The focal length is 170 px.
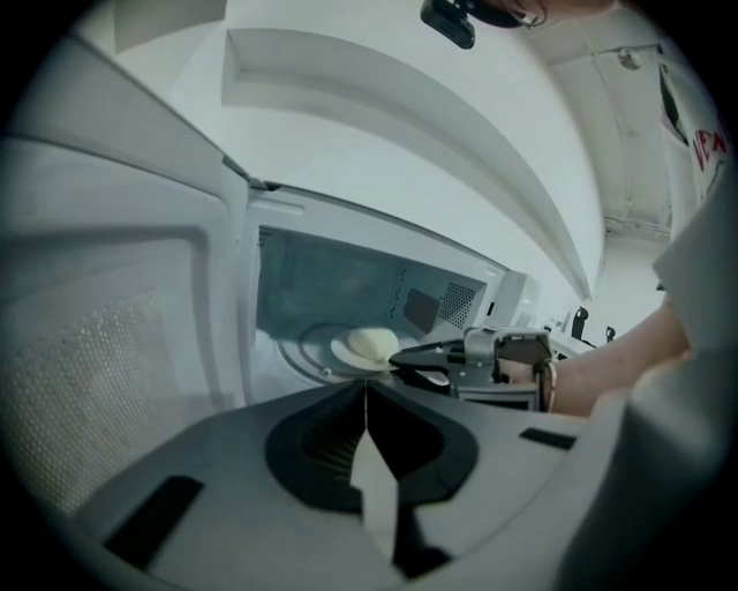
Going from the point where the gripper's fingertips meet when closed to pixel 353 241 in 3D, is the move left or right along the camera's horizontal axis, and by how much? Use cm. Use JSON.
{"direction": "left", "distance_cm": 2.1}

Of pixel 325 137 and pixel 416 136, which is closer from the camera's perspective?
pixel 325 137

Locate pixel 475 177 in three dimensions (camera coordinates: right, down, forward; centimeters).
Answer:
(40.9, -45.4, 52.7)

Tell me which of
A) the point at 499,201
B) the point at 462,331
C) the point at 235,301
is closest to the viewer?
the point at 235,301

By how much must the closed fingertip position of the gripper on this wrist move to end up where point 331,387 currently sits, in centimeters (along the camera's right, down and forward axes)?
(-2.9, -0.2, -2.0)

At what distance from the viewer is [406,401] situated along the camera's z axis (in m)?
0.076

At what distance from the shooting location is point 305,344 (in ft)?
0.921

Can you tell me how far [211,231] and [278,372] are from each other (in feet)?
0.632

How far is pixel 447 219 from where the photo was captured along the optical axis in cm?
54.3

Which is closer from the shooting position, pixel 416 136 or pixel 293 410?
pixel 293 410

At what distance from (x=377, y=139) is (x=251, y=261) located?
0.514 m

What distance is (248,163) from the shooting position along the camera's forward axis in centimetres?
32.0

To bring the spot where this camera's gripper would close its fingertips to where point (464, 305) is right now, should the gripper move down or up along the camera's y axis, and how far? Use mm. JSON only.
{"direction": "up", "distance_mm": 38}

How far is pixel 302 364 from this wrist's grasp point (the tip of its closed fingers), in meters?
0.167

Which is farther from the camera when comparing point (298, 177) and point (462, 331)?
point (298, 177)

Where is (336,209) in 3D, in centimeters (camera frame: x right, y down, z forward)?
(-2.6, -6.8, 12.8)

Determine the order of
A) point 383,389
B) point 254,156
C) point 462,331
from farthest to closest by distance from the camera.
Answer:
point 254,156 > point 462,331 > point 383,389

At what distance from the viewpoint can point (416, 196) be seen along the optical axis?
0.485 m

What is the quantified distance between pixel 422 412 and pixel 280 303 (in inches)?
14.32

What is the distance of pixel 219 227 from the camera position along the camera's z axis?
7.8cm

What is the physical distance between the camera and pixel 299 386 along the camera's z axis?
19.6cm

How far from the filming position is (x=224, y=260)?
3.65 inches

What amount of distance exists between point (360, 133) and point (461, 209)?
42.2 centimetres

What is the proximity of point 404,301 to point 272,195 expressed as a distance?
13.75 inches

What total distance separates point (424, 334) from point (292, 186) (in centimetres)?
31.5

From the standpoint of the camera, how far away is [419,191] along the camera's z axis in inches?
18.97

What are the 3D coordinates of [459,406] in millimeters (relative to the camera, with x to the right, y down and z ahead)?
(41, 50, 65)
